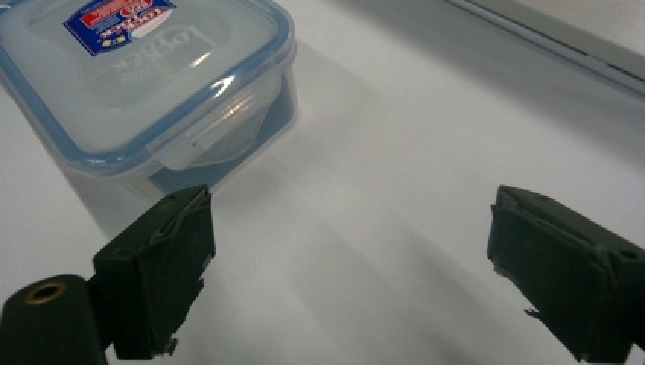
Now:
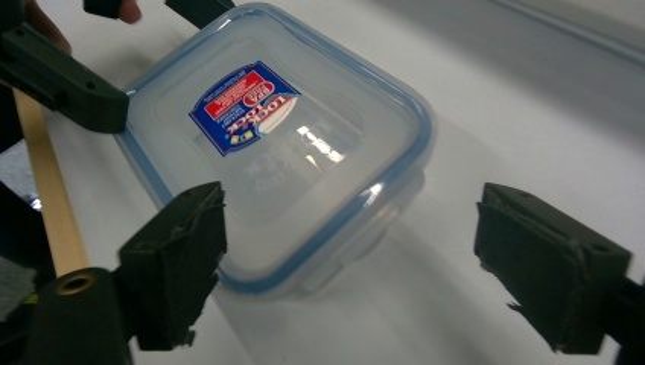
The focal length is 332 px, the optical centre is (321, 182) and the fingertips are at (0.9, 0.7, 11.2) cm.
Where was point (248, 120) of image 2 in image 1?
[123, 27]
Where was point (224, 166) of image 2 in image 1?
[92, 64]
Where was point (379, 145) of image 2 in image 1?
[241, 45]
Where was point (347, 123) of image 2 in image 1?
[215, 29]
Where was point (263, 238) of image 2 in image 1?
[126, 119]
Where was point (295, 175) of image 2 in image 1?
[160, 69]
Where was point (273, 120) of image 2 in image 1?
[146, 27]
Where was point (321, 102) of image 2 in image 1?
[195, 13]
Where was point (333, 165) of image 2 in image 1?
[198, 60]
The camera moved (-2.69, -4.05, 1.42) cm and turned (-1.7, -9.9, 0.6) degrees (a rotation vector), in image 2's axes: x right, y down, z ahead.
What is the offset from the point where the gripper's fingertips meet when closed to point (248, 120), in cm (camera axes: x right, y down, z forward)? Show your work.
In image 1: (123, 27)
Lens distortion: small
With the camera's turn undone = (123, 27) rotated by (1.7, 9.9, -0.6) degrees = (191, 30)
Shift in y = 30 - 120 = -90 px
Pixels from centre = 30 - 182 = -152 px
Depth = (focal length · move down - pixels from centre · move ahead) / shift = (332 · (-4.05) - (-152) · 1.42) / (-90) = (-1344.6 - (-215.84)) / (-90) = -1128.76 / (-90) = 12.5 cm
Right of the camera = (x - centre x) · depth / focal length = (248 - 321) · 12.5 / 332 = -2.7 cm
Down from the camera = (y - centre y) · depth / focal length = (120 - 182) · 12.5 / 332 = -2.3 cm
Offset = (right, down, depth) - fingertips = (-2.7, -2.3, 12.5) - (0.9, 0.7, 11.2) = (-3.6, -3.0, 1.3) cm
Would the fingertips close on that exact spot? no
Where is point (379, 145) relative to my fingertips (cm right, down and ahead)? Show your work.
In image 1: (241, 45)
Lens distortion: small
With the camera's turn undone = (241, 45) rotated by (1.7, 9.9, -0.6) degrees = (298, 38)
Shift in y = 38 - 145 = -107 px
Pixels from centre = 38 - 182 = -144 px
Depth = (focal length · move down - pixels from centre · move ahead) / shift = (332 · (-4.05) - (-144) · 1.42) / (-107) = (-1344.6 - (-204.48)) / (-107) = -1140.12 / (-107) = 10.7 cm
Right of the camera = (x - centre x) · depth / focal length = (379 - 321) · 10.7 / 332 = 1.9 cm
Down from the camera = (y - centre y) · depth / focal length = (145 - 182) · 10.7 / 332 = -1.2 cm
Offset = (right, down, depth) - fingertips = (1.9, -1.2, 10.7) - (0.9, 0.7, 11.2) = (1.0, -1.9, -0.5) cm
Would the fingertips close on that exact spot? no
